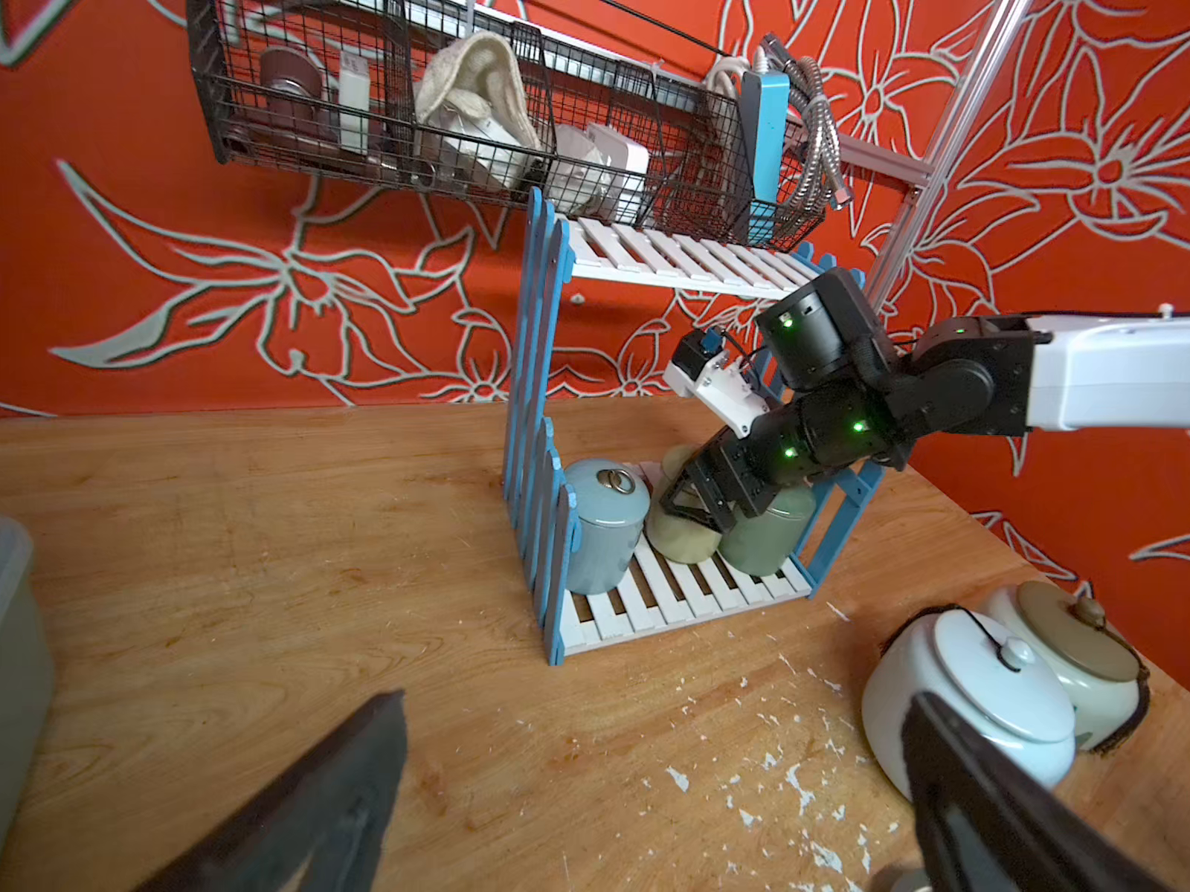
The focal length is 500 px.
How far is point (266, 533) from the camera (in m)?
0.429
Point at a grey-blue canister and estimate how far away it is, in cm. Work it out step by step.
Pixel: (605, 525)
Edges: (607, 459), (609, 591)
Apparent size = sqrt((609 - 607)^2 + (591 - 459)^2) = 132 px
Actual size ≈ 11.1 cm
Distance = focal length * actual size / apparent size = 500 * 11.1 / 132 = 42.0 cm
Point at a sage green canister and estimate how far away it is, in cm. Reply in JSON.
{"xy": [765, 541], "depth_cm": 49.5}
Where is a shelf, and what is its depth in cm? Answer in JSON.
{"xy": [544, 432], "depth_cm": 37.2}
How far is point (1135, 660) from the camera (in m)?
0.424
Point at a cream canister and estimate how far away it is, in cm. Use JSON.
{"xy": [1078, 649], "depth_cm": 42.2}
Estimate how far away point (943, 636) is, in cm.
38.1
